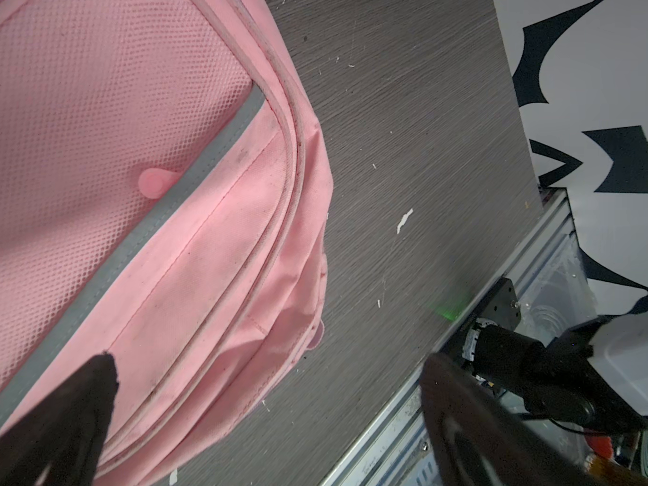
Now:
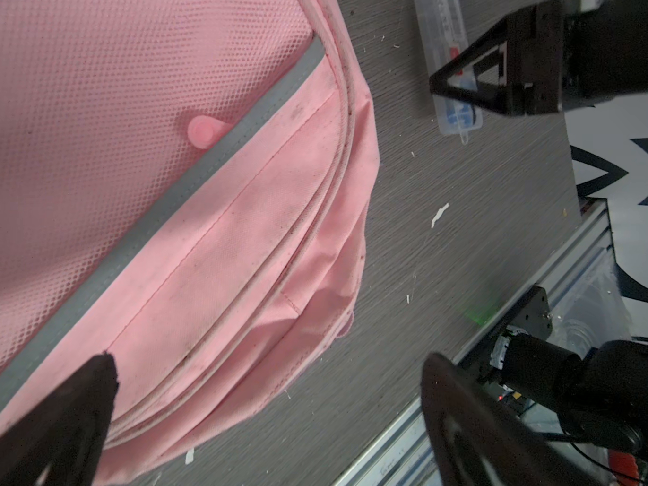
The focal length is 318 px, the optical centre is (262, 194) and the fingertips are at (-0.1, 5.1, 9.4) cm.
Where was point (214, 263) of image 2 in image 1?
[173, 301]
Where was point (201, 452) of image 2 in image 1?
[184, 472]
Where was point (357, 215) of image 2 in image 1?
[314, 238]
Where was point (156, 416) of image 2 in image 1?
[131, 447]
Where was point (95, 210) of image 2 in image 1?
[55, 265]
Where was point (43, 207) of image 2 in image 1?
[4, 269]
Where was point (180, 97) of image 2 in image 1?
[129, 152]
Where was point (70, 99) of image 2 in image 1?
[22, 168]
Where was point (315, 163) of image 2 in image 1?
[264, 199]
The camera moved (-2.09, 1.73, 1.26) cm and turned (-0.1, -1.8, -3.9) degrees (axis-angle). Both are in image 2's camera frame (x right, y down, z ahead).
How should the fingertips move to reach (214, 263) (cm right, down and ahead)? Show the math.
In image 1: (173, 301)
Lens distortion: small
Corrected for the turn = (173, 301) rotated by (0.1, 1.8, 3.9) degrees = (177, 294)
Parallax in x = 177 - 214 = -37 px
Pixels from centre = 177 - 262 = -85 px
Depth = (focal length · move right - pixels from centre · move ahead) / parallax = (318 · (-2.09) - (-85) · 1.26) / (-37) = (-664.62 - (-107.1)) / (-37) = -557.52 / (-37) = 15.1 cm
Right of the camera ≈ -2.3 cm
Down from the camera ≈ 3.0 cm
From the fingertips = (right, down, depth) - fingertips = (-2.3, 3.0, 15.1) - (-0.1, 5.1, 9.4) = (-2.2, -2.1, 5.7) cm
Would the fingertips close on that exact spot? no
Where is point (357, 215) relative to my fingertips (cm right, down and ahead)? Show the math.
In image 1: (314, 238)
Lens distortion: small
Corrected for the turn = (314, 238) rotated by (0.1, 1.8, 3.9) degrees = (321, 241)
Parallax in x = 321 - 357 = -36 px
Pixels from centre = 321 - 262 = 59 px
Depth = (focal length · move right - pixels from centre · move ahead) / parallax = (318 · (-2.09) - 59 · 1.26) / (-36) = (-664.62 - 74.34) / (-36) = -738.96 / (-36) = 20.5 cm
Right of the camera = (x - centre x) · depth / focal length = (357 - 262) · 20.5 / 318 = 6.1 cm
Down from the camera = (y - centre y) · depth / focal length = (215 - 194) · 20.5 / 318 = 1.4 cm
From the fingertips = (right, down, depth) - fingertips = (6.1, 1.4, 20.5) - (-0.1, 5.1, 9.4) = (6.2, -3.7, 11.1) cm
Would the fingertips close on that exact spot? no
